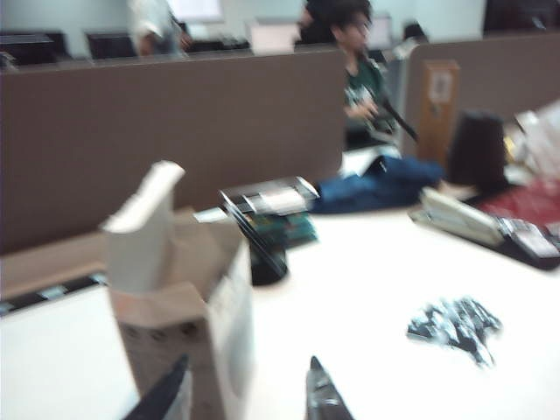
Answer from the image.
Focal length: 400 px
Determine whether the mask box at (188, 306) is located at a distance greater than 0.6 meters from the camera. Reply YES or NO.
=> NO
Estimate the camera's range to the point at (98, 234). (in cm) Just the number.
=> 72.5
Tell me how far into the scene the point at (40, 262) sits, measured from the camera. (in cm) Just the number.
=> 68.1
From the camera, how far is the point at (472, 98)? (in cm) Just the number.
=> 114.5
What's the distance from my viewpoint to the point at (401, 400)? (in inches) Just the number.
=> 16.5
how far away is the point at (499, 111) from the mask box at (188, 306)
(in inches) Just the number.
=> 48.3
